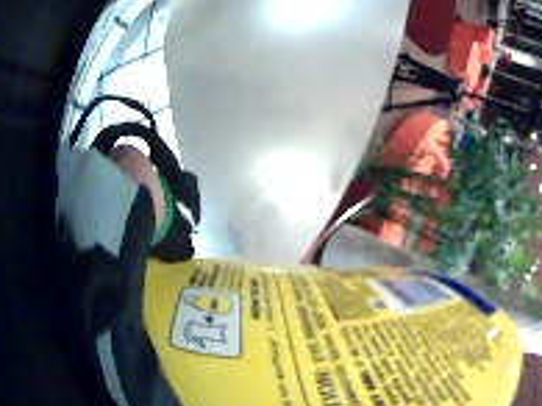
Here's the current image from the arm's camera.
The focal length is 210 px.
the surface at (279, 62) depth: 259 mm
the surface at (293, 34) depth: 242 mm
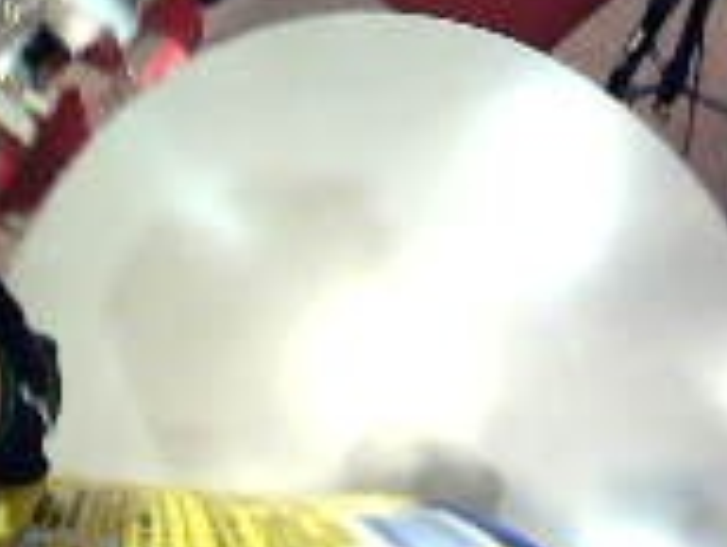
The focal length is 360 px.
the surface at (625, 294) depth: 141 mm
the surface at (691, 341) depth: 124 mm
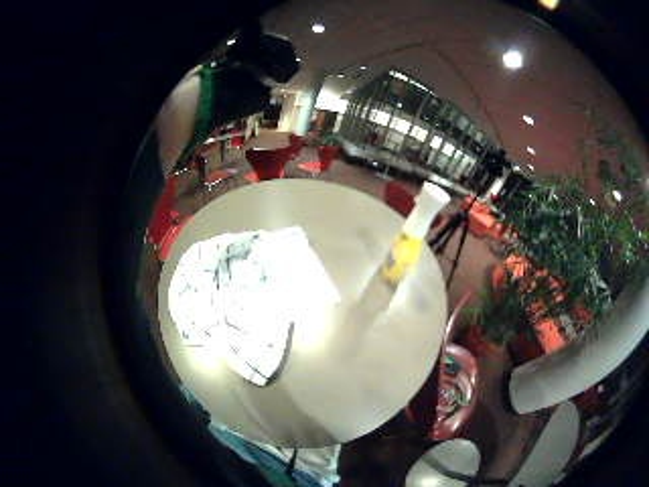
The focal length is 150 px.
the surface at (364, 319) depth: 323 mm
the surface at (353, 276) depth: 394 mm
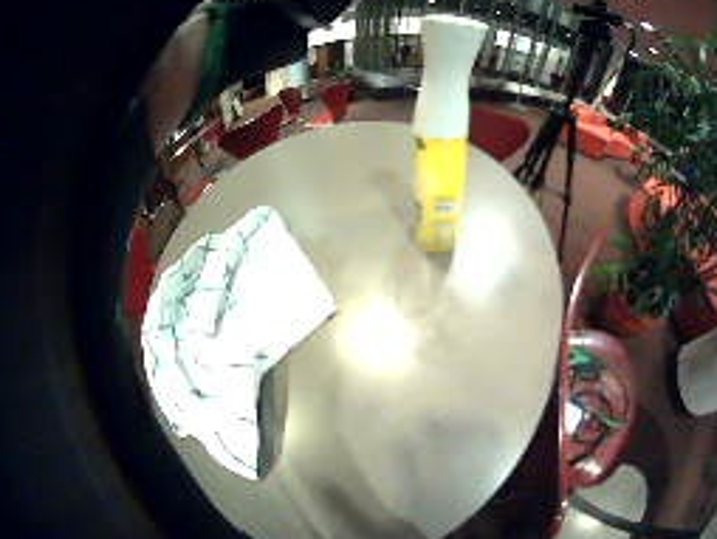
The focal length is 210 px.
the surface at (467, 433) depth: 164 mm
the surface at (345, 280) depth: 292 mm
